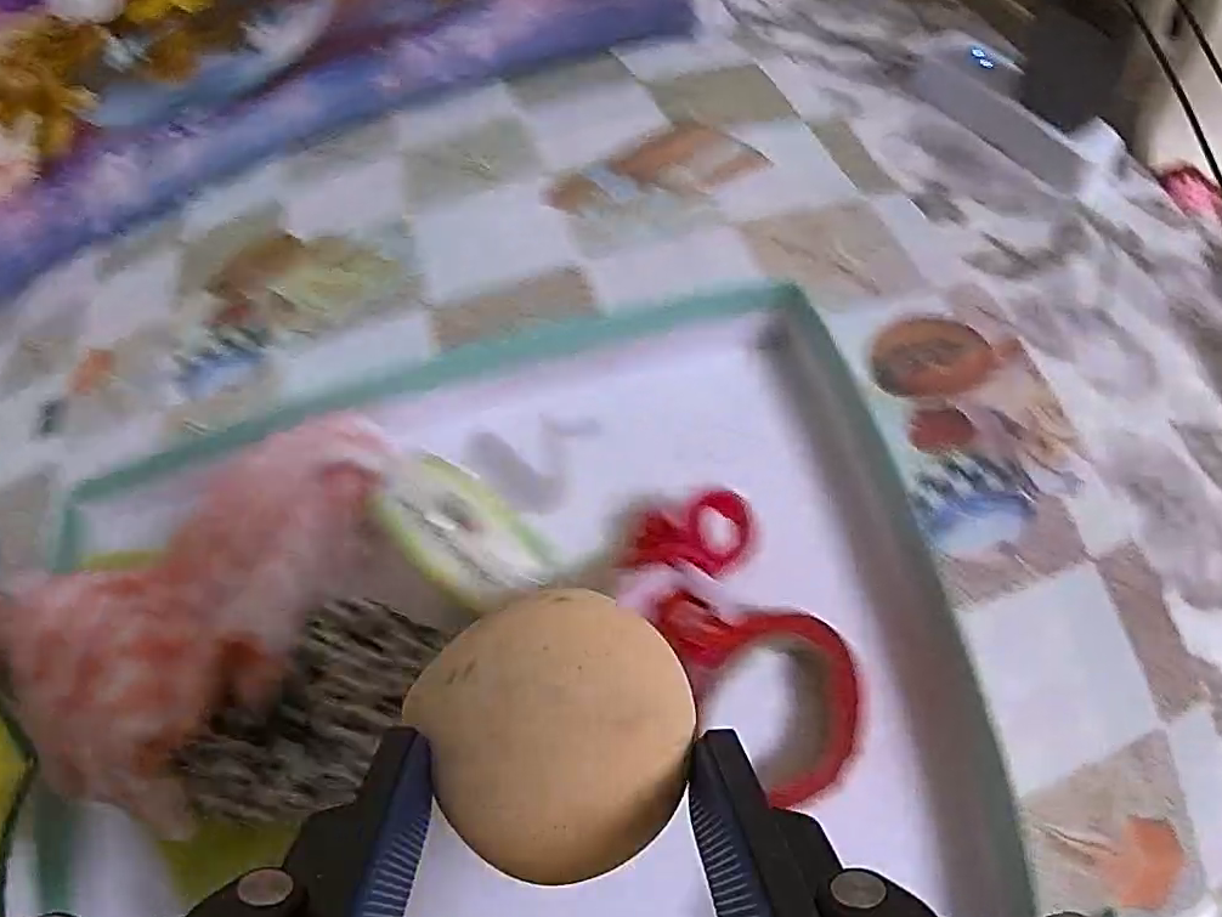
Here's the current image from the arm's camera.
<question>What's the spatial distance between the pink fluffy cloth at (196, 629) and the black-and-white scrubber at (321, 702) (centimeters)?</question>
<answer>About 4.8 cm.</answer>
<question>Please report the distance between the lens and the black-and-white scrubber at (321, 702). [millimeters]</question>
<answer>About 187 mm.</answer>
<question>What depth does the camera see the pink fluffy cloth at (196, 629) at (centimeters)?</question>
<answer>About 19.9 cm.</answer>
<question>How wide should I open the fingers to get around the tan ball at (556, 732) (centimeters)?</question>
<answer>About 4.6 cm.</answer>
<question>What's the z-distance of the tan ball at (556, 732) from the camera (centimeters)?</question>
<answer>About 11.4 cm.</answer>
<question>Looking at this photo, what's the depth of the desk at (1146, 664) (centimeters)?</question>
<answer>About 18.6 cm.</answer>
